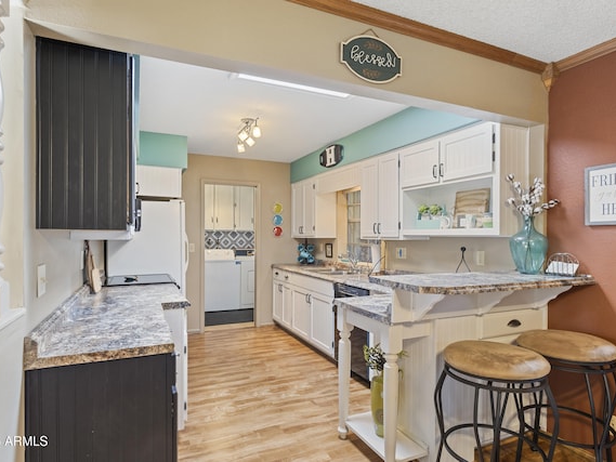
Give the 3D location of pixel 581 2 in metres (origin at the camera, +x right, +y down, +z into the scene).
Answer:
(1.25, -1.04, 1.64)

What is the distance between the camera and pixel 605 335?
202 cm

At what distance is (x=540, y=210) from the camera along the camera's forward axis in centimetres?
220

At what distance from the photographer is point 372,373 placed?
2503 millimetres

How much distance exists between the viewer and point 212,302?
6.12 meters

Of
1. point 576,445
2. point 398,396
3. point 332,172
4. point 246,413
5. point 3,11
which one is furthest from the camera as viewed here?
point 332,172

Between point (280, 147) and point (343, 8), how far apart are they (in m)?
2.96

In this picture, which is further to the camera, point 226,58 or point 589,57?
point 589,57

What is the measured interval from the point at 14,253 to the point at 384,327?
1.60 m

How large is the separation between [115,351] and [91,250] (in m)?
1.89

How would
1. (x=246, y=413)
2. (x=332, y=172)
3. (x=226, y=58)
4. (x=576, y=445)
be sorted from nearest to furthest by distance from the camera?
1. (x=226, y=58)
2. (x=576, y=445)
3. (x=246, y=413)
4. (x=332, y=172)

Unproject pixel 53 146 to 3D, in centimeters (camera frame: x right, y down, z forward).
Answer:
(-96, -32, 141)

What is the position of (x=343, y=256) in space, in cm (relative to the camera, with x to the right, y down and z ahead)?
(46, 34, 471)

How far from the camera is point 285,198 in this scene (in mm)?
5452

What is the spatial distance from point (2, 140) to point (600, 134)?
2.77 metres

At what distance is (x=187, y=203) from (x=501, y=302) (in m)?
3.91

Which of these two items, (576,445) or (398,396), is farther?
(398,396)

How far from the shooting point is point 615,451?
195cm

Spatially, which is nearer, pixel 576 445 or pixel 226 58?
pixel 226 58

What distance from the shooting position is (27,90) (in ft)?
4.24

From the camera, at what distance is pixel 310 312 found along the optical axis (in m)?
4.12

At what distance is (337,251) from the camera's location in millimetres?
4831

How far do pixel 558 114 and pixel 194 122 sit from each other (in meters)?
3.03
